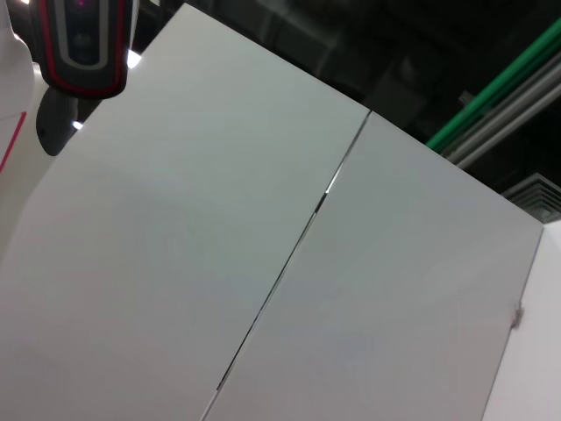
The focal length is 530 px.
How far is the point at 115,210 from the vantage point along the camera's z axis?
0.797 m

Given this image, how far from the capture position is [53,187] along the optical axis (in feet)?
2.574

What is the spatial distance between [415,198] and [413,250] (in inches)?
3.84

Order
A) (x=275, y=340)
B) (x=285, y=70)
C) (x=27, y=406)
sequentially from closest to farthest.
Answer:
(x=27, y=406), (x=275, y=340), (x=285, y=70)

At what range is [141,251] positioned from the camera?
78.8 cm

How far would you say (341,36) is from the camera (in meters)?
3.137

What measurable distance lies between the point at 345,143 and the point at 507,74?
1861 millimetres

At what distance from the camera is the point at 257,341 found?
31.33 inches

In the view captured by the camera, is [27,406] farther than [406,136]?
No

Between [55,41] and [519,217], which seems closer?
[55,41]

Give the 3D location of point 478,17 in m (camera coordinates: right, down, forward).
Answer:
(1.012, -1.036, 2.834)

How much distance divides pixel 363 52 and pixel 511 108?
1.004 meters

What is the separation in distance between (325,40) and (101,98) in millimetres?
3026

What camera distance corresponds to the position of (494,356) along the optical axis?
3.000 feet

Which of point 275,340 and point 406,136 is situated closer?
point 275,340

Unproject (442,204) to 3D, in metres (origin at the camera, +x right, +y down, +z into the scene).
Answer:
(0.283, -0.015, 0.970)

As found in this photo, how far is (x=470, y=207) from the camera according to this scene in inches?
38.85

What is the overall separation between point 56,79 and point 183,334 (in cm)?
52.6

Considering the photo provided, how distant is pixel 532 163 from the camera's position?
3176 mm

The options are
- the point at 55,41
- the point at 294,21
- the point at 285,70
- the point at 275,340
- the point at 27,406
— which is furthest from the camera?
the point at 294,21

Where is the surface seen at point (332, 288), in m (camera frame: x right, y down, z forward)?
(0.074, 0.121, 0.857)

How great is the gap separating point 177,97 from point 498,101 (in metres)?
2.142

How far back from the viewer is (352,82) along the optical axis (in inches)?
130.29
